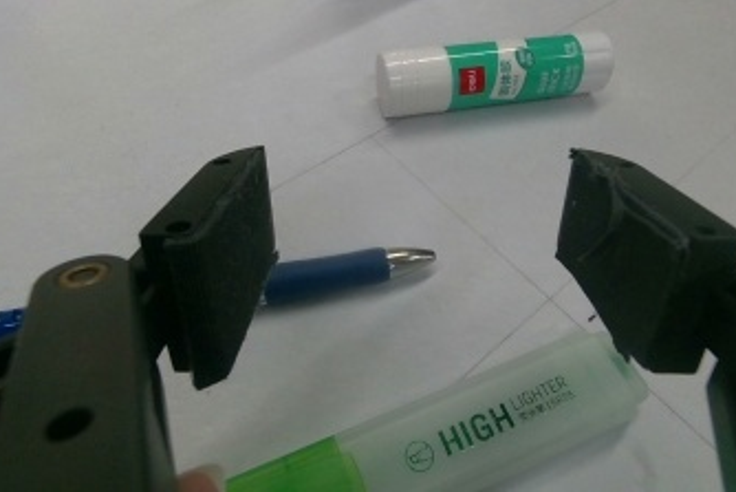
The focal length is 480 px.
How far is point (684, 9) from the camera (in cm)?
25.5
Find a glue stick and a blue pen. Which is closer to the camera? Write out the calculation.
Glue stick: at (494, 71), depth: about 18.7 cm
Blue pen: at (344, 272), depth: about 14.8 cm
Comparison: 14.8 < 18.7
Closer: blue pen
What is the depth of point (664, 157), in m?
0.191
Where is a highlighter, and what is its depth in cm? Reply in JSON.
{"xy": [448, 431], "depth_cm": 11.6}
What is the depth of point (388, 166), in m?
0.184
